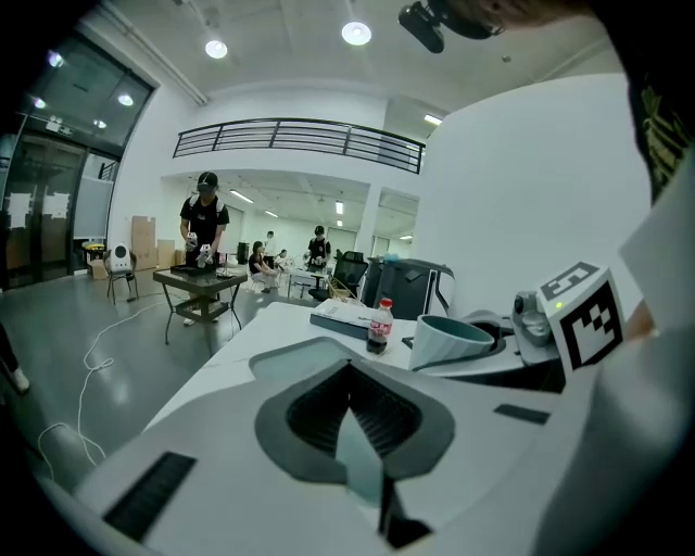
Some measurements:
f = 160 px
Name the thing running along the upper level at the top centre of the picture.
It is a dark railing with horizontal bars.

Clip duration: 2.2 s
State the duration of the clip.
2.2 s

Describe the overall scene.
This is a wide fisheye view of a bright indoor workspace with white walls, a grey floor and ceiling lights. A white table with various items is in the foreground, and several people are standing or sitting around tables further back.

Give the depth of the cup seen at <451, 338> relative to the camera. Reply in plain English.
The depth is 11.8 cm.

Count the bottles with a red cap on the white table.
There is one bottle with a red cap on the white table.

